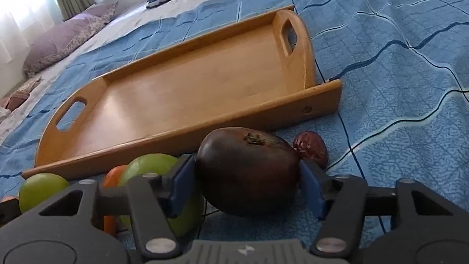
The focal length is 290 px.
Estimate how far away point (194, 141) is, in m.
0.237
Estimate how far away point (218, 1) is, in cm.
69.9
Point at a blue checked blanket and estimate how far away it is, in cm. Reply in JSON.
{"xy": [447, 59], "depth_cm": 20.5}
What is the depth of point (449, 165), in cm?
12.5
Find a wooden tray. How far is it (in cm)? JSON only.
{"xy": [243, 73], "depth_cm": 32.7}
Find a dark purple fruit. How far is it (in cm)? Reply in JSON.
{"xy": [247, 171], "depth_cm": 12.2}
